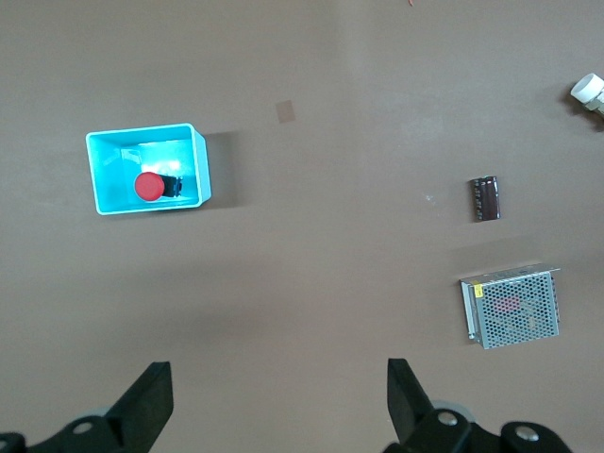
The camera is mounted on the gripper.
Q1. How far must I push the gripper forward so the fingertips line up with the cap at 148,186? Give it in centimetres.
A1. 31.7

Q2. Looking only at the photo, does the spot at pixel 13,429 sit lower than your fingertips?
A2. yes

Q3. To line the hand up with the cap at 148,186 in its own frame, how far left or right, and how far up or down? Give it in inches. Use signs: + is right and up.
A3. -7.6, 3.6

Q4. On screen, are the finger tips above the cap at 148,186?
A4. no

